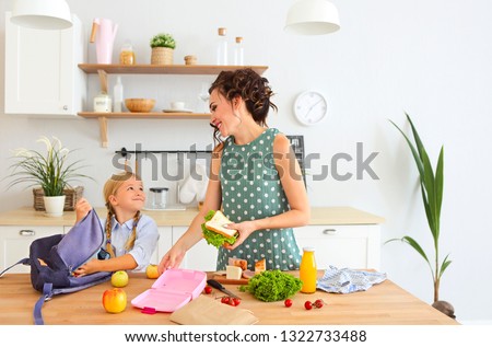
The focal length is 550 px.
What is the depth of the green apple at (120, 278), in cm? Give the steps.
Endpoints: (110, 279), (128, 279)
Actual span ≈ 6.2 cm
Span in the image = 128 − 110 = 18 px
Depth = focal length × actual span / span in the image = 550 × 6.2 / 18 = 189.4 cm
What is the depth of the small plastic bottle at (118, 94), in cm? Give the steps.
Endpoints: (118, 75), (118, 112)
Actual span ≈ 25.4 cm
Span in the image = 112 − 75 = 37 px
Depth = focal length × actual span / span in the image = 550 × 25.4 / 37 = 377.6 cm
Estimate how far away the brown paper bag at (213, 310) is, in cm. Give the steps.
Endpoints: (169, 317), (256, 317)
Actual span ≈ 23.9 cm
Span in the image = 256 − 169 = 87 px
Depth = focal length × actual span / span in the image = 550 × 23.9 / 87 = 151.1 cm
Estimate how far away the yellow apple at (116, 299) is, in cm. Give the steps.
Endpoints: (114, 287), (114, 313)
Actual span ≈ 7.4 cm
Span in the image = 313 − 287 = 26 px
Depth = focal length × actual span / span in the image = 550 × 7.4 / 26 = 156.5 cm
